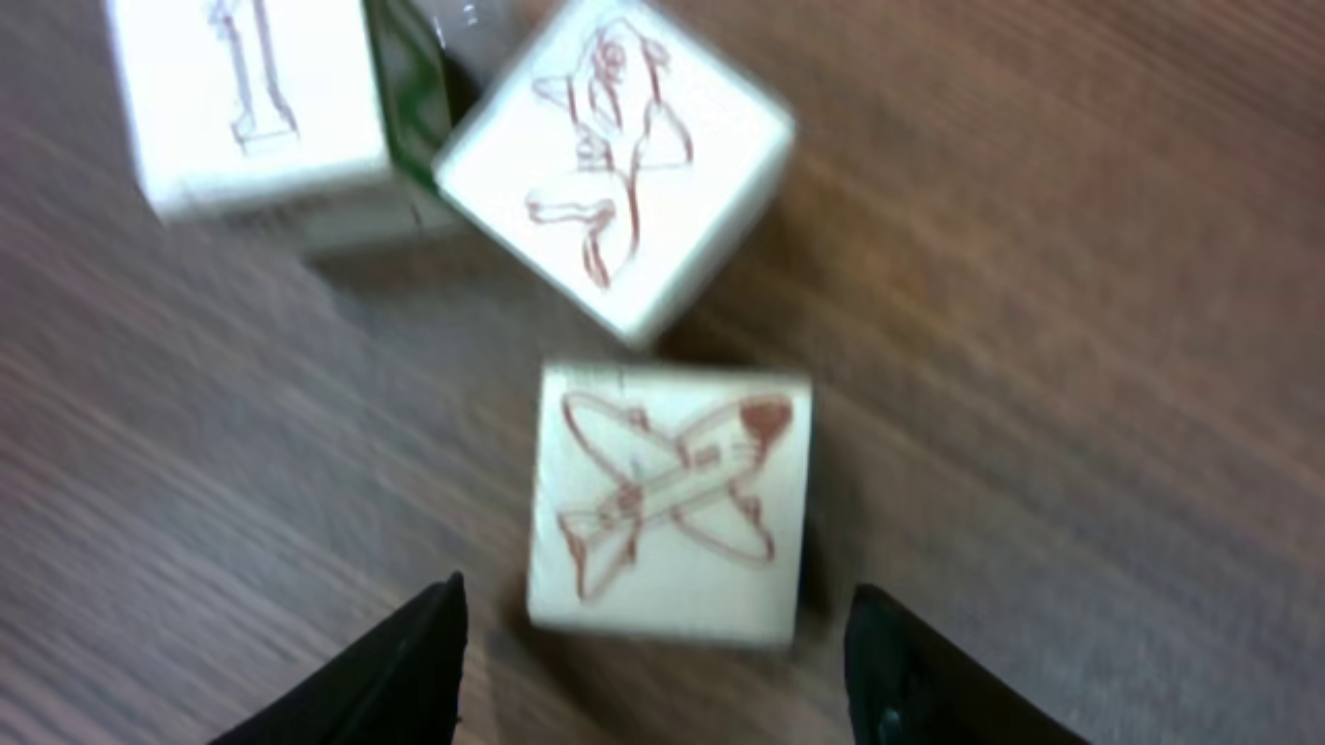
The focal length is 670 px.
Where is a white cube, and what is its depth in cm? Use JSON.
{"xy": [611, 154], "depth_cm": 7.4}
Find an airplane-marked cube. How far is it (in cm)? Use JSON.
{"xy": [667, 497], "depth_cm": 7.8}
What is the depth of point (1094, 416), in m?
0.102
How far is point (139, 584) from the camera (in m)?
0.109
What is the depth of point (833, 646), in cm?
10.4
